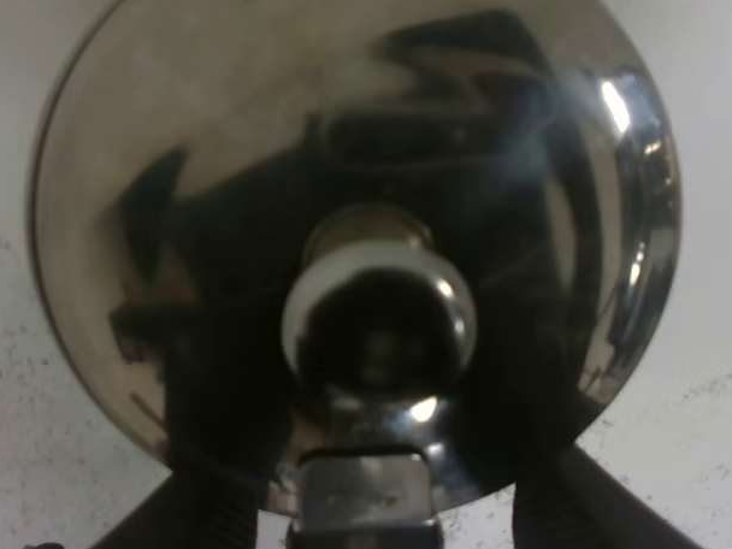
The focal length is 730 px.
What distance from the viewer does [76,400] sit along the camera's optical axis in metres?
0.181

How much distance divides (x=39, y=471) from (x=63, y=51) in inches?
4.00

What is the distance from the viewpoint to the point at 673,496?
19.3 centimetres

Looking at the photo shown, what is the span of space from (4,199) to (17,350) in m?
0.036

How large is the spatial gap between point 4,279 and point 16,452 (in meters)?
0.044

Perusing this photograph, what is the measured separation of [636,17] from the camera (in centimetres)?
16.3

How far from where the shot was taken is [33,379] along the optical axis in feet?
0.585

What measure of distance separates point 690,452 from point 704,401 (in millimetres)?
14

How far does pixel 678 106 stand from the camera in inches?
6.64

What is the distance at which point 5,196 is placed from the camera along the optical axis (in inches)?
6.58

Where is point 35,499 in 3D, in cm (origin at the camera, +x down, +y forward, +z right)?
(5.6, 18.6, -8.3)

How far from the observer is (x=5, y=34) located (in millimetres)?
158

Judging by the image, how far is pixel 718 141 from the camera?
0.171 meters

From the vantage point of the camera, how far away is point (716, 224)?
17.6 centimetres

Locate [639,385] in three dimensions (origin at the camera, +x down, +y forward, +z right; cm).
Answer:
(2.8, 18.6, 6.9)

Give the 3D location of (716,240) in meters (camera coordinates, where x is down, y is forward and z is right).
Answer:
(-0.008, 0.177, 0.084)
